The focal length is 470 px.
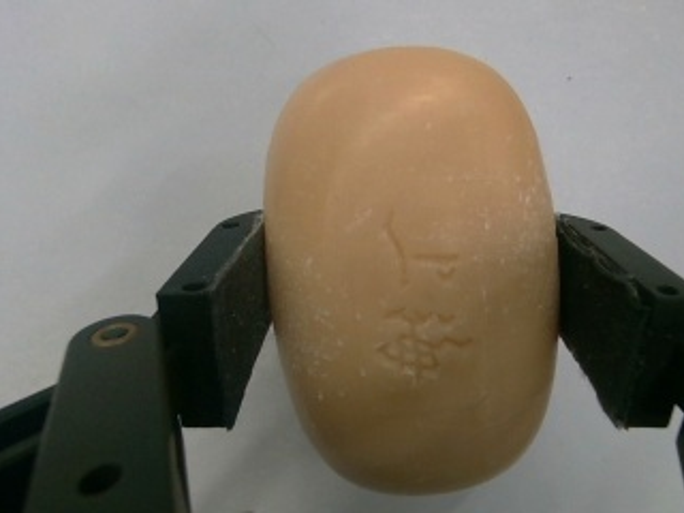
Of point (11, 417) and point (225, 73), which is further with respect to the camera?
point (225, 73)

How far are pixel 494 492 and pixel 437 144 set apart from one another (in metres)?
0.111

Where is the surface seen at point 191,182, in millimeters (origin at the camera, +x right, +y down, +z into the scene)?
(-48, -24, 153)

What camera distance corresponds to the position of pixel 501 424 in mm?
87

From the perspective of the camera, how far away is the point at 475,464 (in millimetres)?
88

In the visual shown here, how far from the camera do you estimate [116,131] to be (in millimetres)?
157

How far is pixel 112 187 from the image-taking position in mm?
153

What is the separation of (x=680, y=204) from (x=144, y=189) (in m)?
0.179

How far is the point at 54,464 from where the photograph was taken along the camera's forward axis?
0.052 meters

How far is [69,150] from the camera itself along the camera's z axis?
0.156m

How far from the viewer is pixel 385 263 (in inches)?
3.19

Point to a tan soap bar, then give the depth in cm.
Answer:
(411, 266), 8.0 cm

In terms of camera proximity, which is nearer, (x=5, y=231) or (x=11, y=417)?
(x=11, y=417)

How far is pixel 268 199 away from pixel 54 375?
0.095 meters

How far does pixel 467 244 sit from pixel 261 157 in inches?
3.68

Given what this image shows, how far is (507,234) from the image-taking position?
0.082 m

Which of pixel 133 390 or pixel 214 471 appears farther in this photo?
pixel 214 471

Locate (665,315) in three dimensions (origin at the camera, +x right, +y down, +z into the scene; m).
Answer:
(0.051, 0.009, 0.068)
